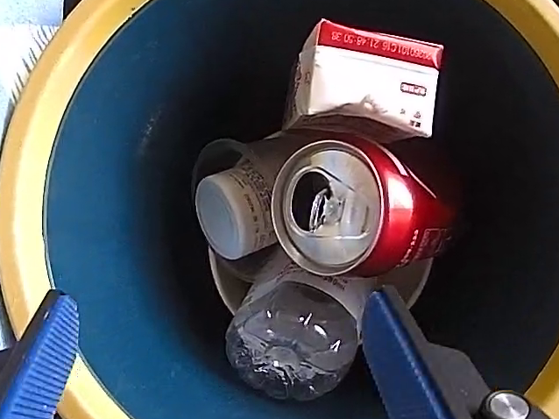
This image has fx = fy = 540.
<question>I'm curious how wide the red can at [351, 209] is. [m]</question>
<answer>0.054 m.</answer>
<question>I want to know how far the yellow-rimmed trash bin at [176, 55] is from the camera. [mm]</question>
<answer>244 mm.</answer>
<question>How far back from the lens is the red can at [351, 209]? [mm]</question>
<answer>208 mm.</answer>
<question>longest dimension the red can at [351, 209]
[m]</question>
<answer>0.080 m.</answer>
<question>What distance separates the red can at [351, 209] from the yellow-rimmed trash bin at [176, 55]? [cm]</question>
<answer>10.5 cm.</answer>
